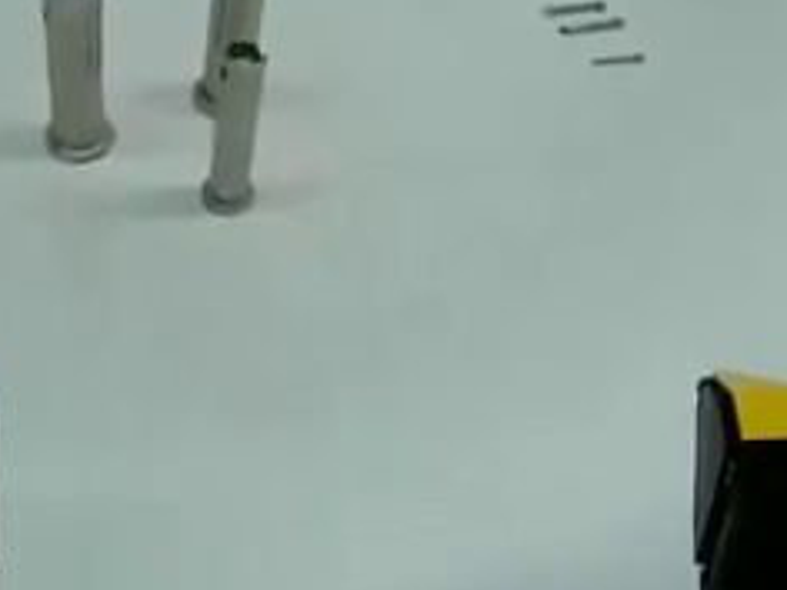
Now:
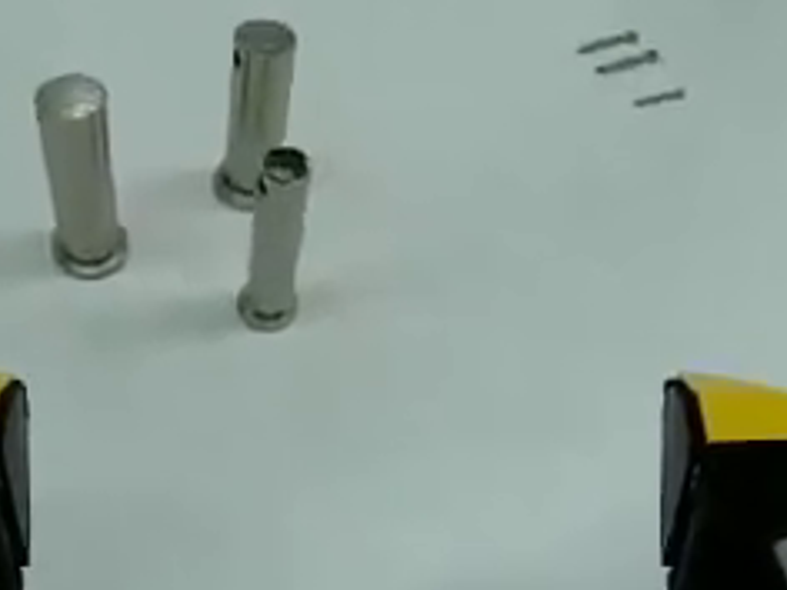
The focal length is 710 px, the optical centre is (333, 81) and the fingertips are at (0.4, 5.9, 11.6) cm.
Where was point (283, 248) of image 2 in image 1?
[240, 132]
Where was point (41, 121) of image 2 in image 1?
[46, 19]
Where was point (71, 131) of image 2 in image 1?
[69, 29]
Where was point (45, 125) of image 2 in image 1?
[48, 22]
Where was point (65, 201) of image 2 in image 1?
[59, 94]
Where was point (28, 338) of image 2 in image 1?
[14, 218]
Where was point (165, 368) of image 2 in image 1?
[134, 241]
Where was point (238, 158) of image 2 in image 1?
[214, 68]
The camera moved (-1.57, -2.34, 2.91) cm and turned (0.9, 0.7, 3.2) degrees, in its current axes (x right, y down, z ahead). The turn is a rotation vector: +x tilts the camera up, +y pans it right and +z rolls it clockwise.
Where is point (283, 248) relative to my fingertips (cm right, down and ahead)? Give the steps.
In image 1: (240, 132)
Lens distortion: small
With the camera's turn undone = (240, 132) rotated by (-0.9, -0.7, -3.2) degrees = (234, 149)
Shift in y = 149 − 248 = -99 px
Pixels from centre = 149 − 81 = 68 px
Depth = (focal length × move down − pixels from centre × move ahead) ÷ shift = (710 × (-2.34) − 68 × 2.91) ÷ (-99) = (-1661.4 − 197.88) ÷ (-99) = -1859.28 ÷ (-99) = 18.8 cm
Right of the camera = (x − centre x) × depth ÷ focal length = (283 − 333) × 18.8 ÷ 710 = -1.3 cm
Down from the camera = (y − centre y) × depth ÷ focal length = (248 − 81) × 18.8 ÷ 710 = 4.4 cm
Offset = (right, down, depth) − fingertips = (-1.3, 4.4, 18.8) − (0.4, 5.9, 11.6) = (-1.7, -1.5, 7.2) cm
Would closing now pinch that exact spot? no
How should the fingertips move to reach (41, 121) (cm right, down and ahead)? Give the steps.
In image 1: (46, 19)
Lens distortion: too large to triangulate
Depth ≈ 17.6 cm
Right of the camera ≈ -7.7 cm
Down from the camera ≈ 1.1 cm
Offset = (right, down, depth) − fingertips = (-7.7, 1.1, 17.6) − (0.4, 5.9, 11.6) = (-8.1, -4.8, 6.0) cm
Would closing now pinch that exact spot? no
